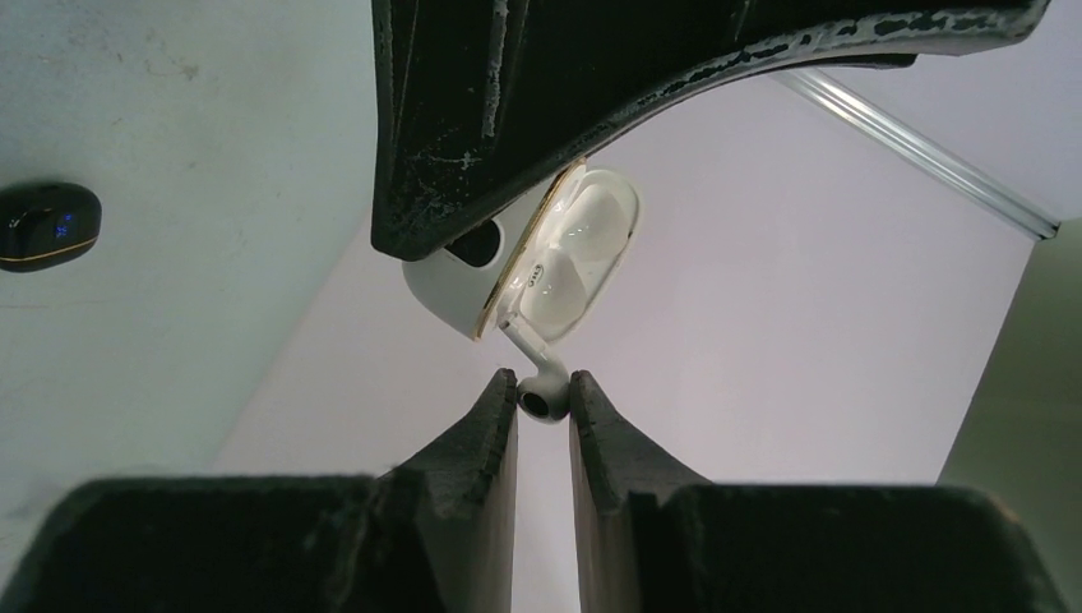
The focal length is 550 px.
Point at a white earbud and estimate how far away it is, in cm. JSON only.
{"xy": [542, 390], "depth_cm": 13.7}
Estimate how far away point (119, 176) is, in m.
0.328
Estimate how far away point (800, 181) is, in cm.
82.1
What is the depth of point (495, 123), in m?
0.108
